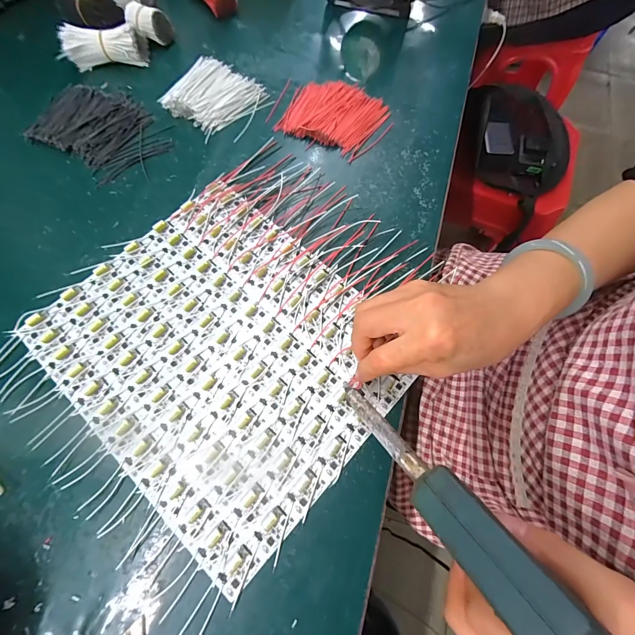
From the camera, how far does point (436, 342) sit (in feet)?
0.67

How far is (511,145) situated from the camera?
0.61 metres

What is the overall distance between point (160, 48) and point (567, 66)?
107.5 centimetres

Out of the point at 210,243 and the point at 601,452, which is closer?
the point at 601,452

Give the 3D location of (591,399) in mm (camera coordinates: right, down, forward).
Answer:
(183, 55, 217)

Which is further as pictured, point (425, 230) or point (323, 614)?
point (425, 230)

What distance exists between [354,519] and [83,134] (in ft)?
1.57

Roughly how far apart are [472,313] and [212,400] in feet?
0.70

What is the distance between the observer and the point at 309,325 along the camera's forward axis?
29.9 centimetres

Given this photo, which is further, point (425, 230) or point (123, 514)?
point (425, 230)

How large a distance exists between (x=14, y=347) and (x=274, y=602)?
0.987 ft

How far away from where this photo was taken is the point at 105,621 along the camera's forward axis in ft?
0.74

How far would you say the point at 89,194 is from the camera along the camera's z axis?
0.35m

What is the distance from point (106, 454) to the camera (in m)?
0.26

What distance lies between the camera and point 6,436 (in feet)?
0.86

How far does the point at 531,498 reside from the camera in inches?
11.61

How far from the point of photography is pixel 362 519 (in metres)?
0.25

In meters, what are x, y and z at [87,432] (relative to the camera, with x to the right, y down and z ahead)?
(-0.186, 0.093, 0.264)

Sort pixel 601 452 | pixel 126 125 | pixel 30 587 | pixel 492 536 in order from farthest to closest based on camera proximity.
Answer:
pixel 126 125 → pixel 30 587 → pixel 601 452 → pixel 492 536

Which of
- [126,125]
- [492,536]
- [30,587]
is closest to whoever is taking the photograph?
[492,536]

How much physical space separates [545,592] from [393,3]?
621mm

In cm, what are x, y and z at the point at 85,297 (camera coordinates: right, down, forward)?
(-21.8, -1.9, 30.5)

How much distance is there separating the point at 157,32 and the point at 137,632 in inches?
24.25
